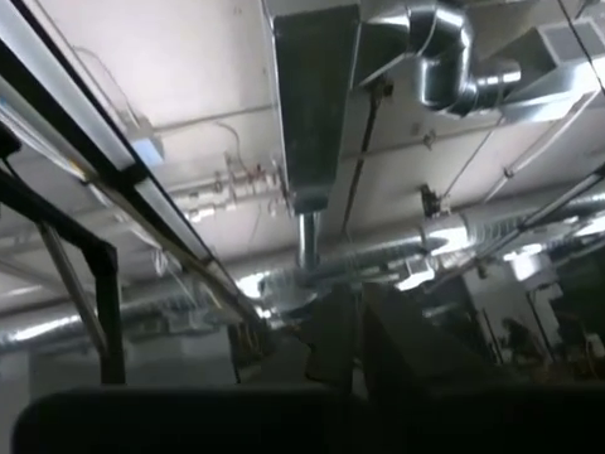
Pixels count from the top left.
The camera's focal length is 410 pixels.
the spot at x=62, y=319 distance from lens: 4.734 metres
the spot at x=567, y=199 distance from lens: 4.011 metres
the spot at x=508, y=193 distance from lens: 4.448 metres
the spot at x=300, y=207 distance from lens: 2.750 metres
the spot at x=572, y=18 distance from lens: 2.162 metres
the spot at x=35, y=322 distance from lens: 4.692 metres
